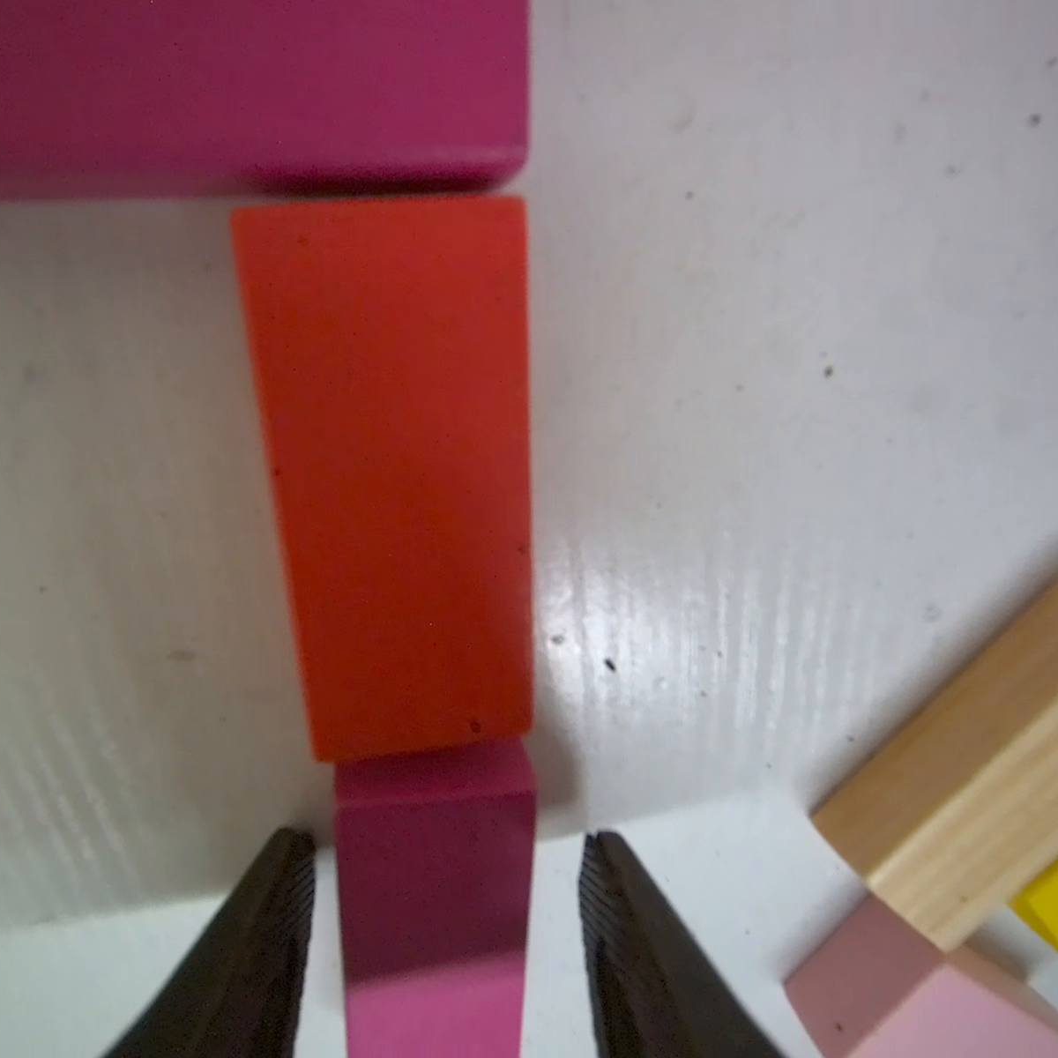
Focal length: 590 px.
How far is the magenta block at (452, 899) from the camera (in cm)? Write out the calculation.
Physical size ≈ 2.7 cm
Opposite edges: (339, 899), (530, 899)
Size in the image = 530 - 339 = 191 px
Depth = focal length * physical size / size in the image = 590 * 2.7 / 191 = 8.3 cm
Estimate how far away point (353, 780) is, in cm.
7.9
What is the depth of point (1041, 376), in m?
0.086
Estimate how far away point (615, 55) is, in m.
0.067
